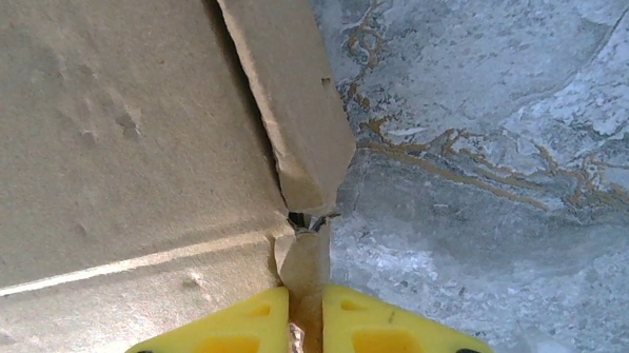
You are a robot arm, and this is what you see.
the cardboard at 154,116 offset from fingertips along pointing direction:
1.5 centimeters
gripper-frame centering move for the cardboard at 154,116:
Left by 3.3 centimeters, then up by 4.1 centimeters
